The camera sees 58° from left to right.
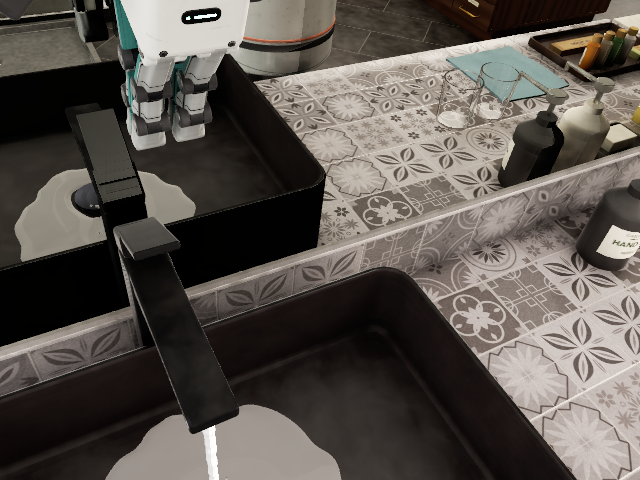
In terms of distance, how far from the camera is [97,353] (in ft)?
2.070

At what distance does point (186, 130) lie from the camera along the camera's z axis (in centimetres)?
38.9

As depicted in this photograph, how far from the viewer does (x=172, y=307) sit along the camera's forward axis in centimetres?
47.7

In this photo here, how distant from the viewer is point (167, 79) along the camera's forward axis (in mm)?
332

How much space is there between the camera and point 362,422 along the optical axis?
63.3 centimetres

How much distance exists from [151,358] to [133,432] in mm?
102

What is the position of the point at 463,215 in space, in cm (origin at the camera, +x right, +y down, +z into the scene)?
(20.1, -3.4, 80.6)

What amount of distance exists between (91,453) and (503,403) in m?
0.412

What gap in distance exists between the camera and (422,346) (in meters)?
0.656

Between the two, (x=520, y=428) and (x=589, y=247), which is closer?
(x=520, y=428)

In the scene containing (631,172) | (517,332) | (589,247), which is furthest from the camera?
(631,172)

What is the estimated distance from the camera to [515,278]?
2.800 ft

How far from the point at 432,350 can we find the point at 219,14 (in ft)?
1.536

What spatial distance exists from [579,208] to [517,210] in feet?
0.561

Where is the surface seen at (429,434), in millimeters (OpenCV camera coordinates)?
(120, 213, 630)

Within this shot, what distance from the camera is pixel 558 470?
1.657ft

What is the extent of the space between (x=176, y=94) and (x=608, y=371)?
2.163 feet

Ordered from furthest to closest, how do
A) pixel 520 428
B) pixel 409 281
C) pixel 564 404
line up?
1. pixel 564 404
2. pixel 409 281
3. pixel 520 428

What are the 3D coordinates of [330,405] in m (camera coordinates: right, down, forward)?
(0.012, 0.185, 0.644)

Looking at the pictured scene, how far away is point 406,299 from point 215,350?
222 mm

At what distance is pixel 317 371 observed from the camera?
0.674 meters

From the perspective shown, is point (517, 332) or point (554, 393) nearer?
point (554, 393)
